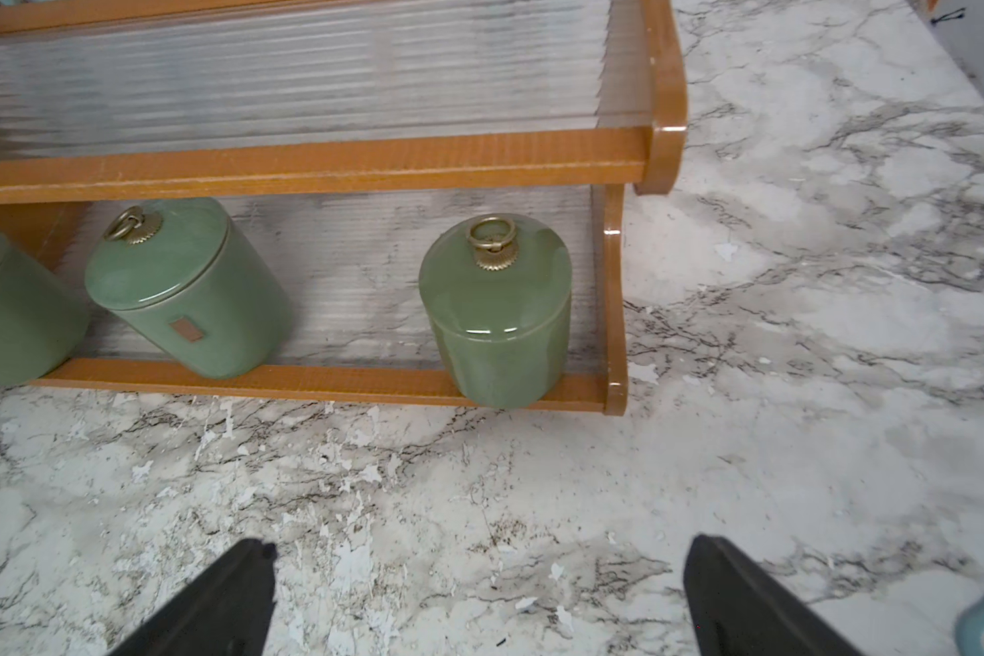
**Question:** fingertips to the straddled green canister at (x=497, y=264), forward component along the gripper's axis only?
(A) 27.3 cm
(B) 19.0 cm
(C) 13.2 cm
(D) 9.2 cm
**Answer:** C

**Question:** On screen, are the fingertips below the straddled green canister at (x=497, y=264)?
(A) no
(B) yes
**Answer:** B

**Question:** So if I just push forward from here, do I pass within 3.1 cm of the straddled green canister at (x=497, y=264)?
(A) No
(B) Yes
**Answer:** B

